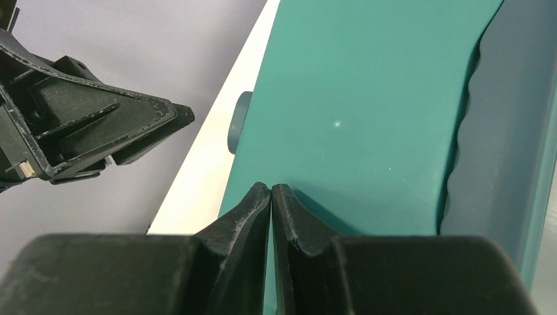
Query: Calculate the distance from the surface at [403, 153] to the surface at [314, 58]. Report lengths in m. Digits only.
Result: 0.075
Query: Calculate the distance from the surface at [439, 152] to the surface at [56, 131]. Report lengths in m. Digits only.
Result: 0.210
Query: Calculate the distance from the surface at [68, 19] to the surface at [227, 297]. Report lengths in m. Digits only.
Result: 0.482
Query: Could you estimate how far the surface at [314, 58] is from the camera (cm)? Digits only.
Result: 16.4
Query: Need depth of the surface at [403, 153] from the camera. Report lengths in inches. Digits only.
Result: 5.0
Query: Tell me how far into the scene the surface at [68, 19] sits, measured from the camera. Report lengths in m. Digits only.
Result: 0.386
